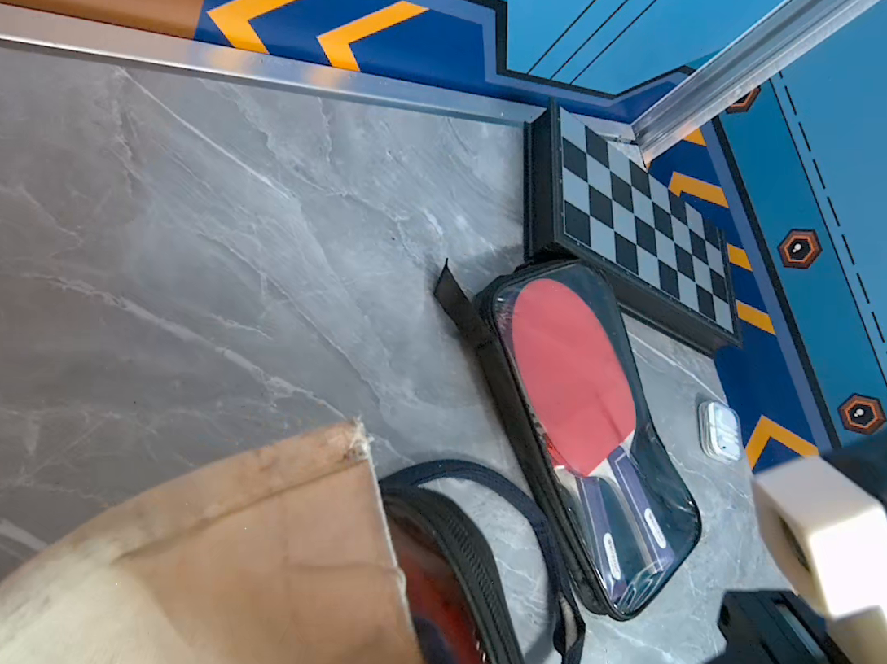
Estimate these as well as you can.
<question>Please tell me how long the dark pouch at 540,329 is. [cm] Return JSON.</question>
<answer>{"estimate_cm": 28.5}</answer>
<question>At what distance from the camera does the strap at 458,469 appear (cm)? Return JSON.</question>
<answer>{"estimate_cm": 40.3}</answer>
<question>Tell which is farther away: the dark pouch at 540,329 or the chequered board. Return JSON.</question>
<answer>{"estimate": "chequered board"}</answer>
